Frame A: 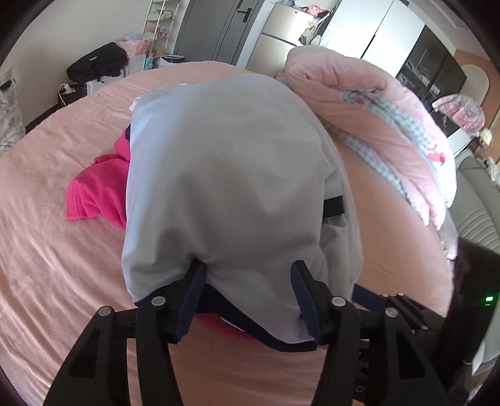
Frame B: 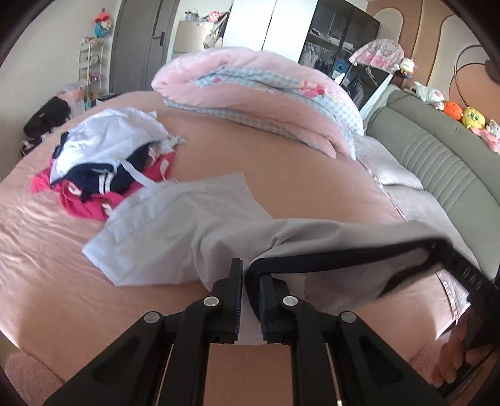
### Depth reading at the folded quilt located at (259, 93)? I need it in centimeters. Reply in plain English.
The depth is 62.7cm.

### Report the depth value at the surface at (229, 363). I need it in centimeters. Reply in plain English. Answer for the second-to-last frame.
I'd say 13.1cm.

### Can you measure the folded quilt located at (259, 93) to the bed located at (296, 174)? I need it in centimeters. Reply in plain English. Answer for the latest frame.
They're about 35.9cm apart.

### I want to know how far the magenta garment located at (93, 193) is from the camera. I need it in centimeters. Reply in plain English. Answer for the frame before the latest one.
Somewhere near 14.2cm.

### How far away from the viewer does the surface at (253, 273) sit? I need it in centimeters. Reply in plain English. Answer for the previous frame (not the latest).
Roughly 11.1cm from the viewpoint.

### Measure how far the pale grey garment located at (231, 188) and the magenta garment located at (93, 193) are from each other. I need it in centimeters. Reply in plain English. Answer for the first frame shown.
The distance is about 14.6cm.

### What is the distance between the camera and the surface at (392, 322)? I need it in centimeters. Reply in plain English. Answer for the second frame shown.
25.7cm from the camera.

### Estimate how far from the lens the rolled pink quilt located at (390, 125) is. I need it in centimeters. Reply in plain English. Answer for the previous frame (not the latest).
Roughly 45.0cm.

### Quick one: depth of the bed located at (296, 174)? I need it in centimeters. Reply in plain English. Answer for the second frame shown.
The depth is 55.7cm.

